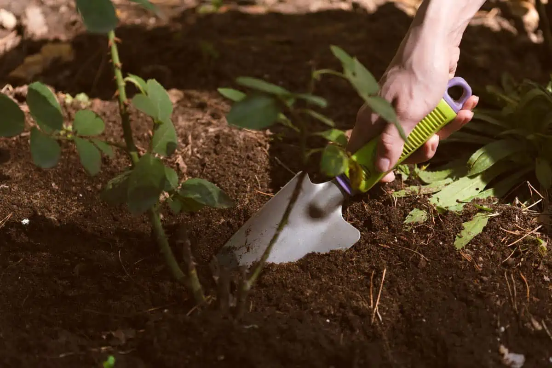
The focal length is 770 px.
Question: Can you see whether the thorny stem @ column 134, row 161 or the green leaf @ column 466, row 187 is farther from the camera?
Answer: the green leaf

Question: Say the depth of the garden trowel. I need it in centimetres. Round it.
Answer: 72 cm

Question: Is the separation between the green trowel handle and the camera under 150 cm?
Answer: yes

Question: The green trowel handle @ column 414, row 137 is how far from the green leaf @ column 466, row 187 (centimetres)? Round it.
Answer: 12 cm

